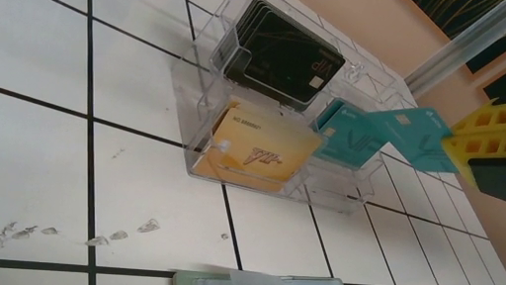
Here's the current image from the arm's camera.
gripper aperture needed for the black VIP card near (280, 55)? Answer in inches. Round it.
The black VIP card near (280, 55) is approximately 2 inches in width.
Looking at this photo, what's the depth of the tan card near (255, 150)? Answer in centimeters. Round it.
Seen from the camera, the tan card near (255, 150) lies at a depth of 29 centimeters.
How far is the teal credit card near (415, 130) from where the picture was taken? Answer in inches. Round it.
Relative to the camera, the teal credit card near (415, 130) sits at a depth of 11 inches.
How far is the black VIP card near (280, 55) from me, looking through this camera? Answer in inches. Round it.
Looking through the camera, the black VIP card near (280, 55) is about 11 inches away.
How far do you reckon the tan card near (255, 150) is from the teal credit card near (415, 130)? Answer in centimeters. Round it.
A straight line from the tan card near (255, 150) to the teal credit card near (415, 130) would be 12 centimeters long.
